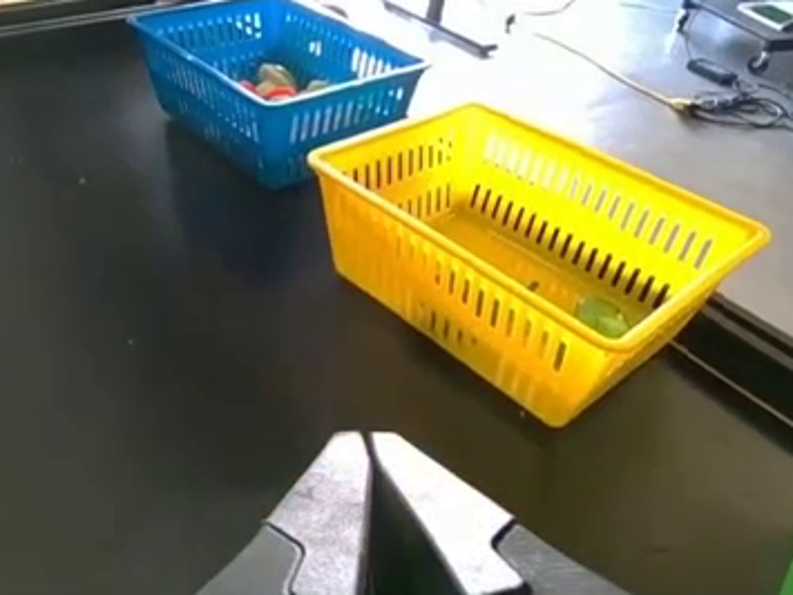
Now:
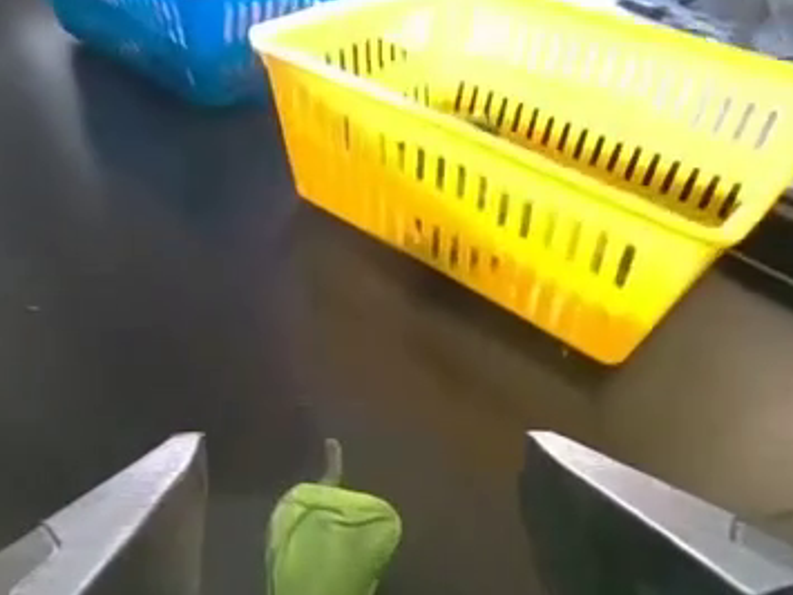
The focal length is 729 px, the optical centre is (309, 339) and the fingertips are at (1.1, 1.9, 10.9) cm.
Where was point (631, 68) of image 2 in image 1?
[606, 193]
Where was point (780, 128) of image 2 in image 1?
[712, 254]
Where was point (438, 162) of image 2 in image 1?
[436, 264]
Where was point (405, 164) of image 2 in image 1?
[413, 262]
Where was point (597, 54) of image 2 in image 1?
[581, 179]
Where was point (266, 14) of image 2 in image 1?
[326, 119]
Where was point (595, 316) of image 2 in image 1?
[542, 390]
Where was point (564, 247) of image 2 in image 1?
[519, 337]
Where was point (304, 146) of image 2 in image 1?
[342, 236]
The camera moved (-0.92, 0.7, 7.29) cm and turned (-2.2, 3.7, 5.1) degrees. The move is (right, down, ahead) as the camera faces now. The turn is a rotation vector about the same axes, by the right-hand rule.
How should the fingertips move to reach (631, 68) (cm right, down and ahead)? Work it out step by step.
Match in image 1: (606, 193)
Lens distortion: small
With the camera's turn undone = (606, 193) rotated by (2.2, -3.7, -5.1) degrees = (540, 144)
Shift in x = 540 - 631 = -91 px
Pixels from centre = 540 - 309 = 231 px
Depth = (focal length * move right - pixels from centre * move ahead) / shift = (729 * (-0.92) - 231 * 7.29) / (-91) = (-670.68 - 1683.99) / (-91) = -2354.67 / (-91) = 25.9 cm
Right of the camera ≈ 11.5 cm
Down from the camera ≈ -9.7 cm
Offset = (right, down, depth) - fingertips = (11.5, -9.7, 25.9) - (1.1, 1.9, 10.9) = (10.4, -11.6, 15.0) cm
Would the fingertips close on that exact spot? no
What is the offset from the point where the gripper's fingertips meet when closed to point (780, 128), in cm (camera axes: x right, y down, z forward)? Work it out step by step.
Match in image 1: (712, 254)
Lens distortion: small
With the camera's turn undone = (712, 254) rotated by (2.2, -3.7, -5.1) degrees = (645, 196)
Shift in x = 645 - 780 = -135 px
Pixels from centre = 645 - 309 = 336 px
Depth = (focal length * move right - pixels from centre * move ahead) / shift = (729 * (-0.92) - 336 * 7.29) / (-135) = (-670.68 - 2449.44) / (-135) = -3120.12 / (-135) = 23.1 cm
Right of the camera ≈ 15.1 cm
Down from the camera ≈ -6.8 cm
Offset = (right, down, depth) - fingertips = (15.1, -6.8, 23.1) - (1.1, 1.9, 10.9) = (14.0, -8.7, 12.2) cm
Would the fingertips close on that exact spot? no
